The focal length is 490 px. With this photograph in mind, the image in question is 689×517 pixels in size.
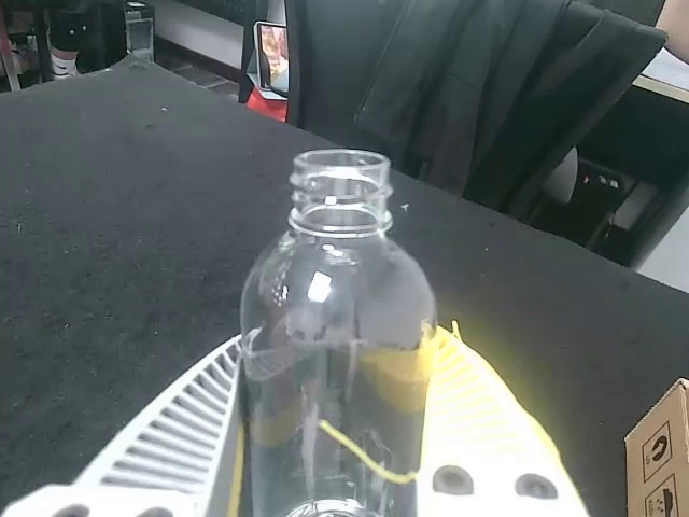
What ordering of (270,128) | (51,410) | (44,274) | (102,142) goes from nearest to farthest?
(51,410), (44,274), (102,142), (270,128)

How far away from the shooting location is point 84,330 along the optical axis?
28.9 centimetres

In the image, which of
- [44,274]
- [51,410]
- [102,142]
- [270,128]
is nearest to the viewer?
[51,410]

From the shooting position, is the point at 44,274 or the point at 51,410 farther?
the point at 44,274

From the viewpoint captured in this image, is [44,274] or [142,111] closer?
[44,274]

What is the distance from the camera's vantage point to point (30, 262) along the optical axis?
1.053 feet

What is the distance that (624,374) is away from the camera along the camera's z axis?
34.0cm

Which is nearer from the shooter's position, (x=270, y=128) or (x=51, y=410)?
(x=51, y=410)

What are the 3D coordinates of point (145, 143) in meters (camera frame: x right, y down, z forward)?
(-0.173, -0.102, 0.460)

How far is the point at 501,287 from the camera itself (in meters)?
0.384

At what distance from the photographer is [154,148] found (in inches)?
17.97

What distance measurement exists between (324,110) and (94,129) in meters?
0.312

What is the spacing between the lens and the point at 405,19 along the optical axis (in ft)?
1.786

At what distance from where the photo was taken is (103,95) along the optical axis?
1.697 ft

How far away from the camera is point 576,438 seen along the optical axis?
0.949 feet

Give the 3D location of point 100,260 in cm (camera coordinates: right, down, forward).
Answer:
(-15.7, 0.5, 33.4)

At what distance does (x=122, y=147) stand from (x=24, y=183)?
9.3 cm

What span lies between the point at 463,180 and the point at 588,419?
0.361 m

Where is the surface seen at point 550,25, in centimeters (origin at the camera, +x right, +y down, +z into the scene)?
(22.4, -23.2, 50.2)

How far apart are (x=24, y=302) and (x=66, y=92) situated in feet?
0.983

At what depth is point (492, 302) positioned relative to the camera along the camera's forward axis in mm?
368

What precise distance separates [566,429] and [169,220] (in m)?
0.309
